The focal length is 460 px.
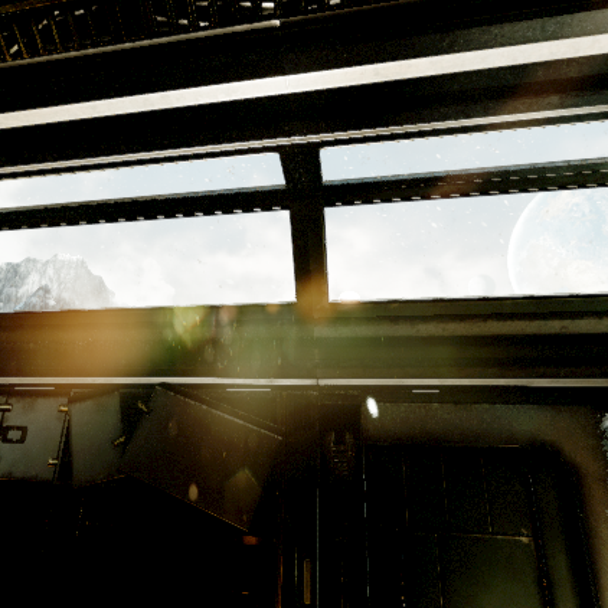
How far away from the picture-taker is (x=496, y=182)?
98.4 inches

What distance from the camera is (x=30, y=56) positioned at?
1787 millimetres

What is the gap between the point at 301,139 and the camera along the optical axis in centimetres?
218

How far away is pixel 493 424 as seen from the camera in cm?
290

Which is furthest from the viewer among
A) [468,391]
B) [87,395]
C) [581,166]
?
[87,395]

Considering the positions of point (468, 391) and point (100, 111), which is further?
point (468, 391)

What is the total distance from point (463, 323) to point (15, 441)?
3151 millimetres

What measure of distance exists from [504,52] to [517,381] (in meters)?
1.87

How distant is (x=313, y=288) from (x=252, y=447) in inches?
42.7

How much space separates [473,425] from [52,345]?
2.84 metres

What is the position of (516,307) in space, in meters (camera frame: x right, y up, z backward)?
(1.18, -0.03, -2.75)

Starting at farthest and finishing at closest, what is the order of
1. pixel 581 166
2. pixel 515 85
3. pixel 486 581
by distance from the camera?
pixel 486 581, pixel 581 166, pixel 515 85

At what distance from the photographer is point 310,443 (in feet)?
9.65

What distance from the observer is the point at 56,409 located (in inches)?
125

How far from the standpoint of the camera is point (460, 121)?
6.92 ft

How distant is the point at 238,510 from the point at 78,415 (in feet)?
4.41

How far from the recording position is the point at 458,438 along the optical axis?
288cm

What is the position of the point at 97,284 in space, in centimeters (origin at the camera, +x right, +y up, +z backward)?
(-2592, 234, -5486)

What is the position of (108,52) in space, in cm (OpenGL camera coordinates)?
(-78, 99, -176)

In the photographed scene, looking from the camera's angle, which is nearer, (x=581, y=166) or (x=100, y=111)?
(x=100, y=111)

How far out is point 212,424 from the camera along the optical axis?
3.00 m

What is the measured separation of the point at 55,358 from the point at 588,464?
3431 millimetres

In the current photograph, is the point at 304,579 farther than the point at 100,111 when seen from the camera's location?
Yes
